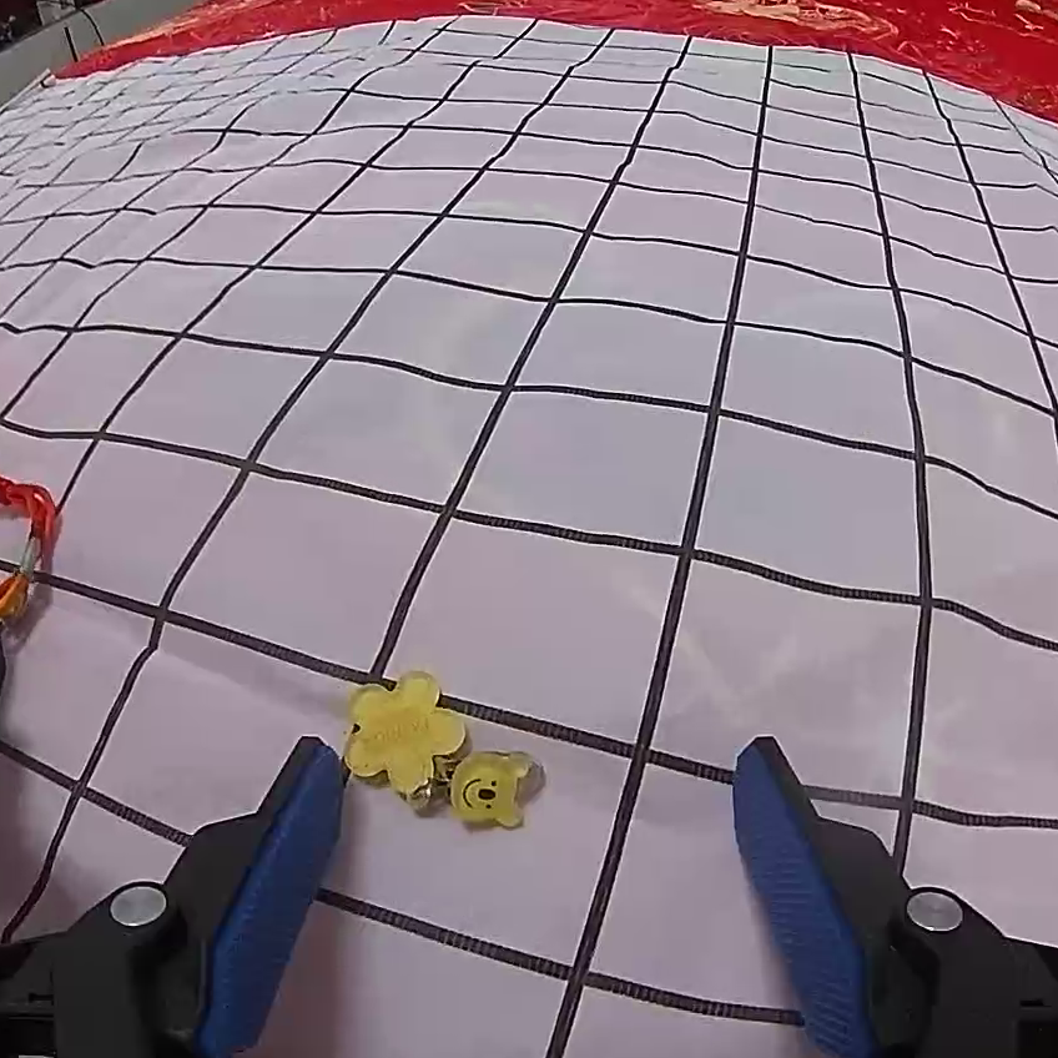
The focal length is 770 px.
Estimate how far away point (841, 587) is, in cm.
13.6
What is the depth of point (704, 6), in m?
0.445
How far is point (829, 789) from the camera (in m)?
0.114
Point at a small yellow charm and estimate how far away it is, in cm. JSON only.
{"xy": [397, 739], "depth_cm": 12.2}
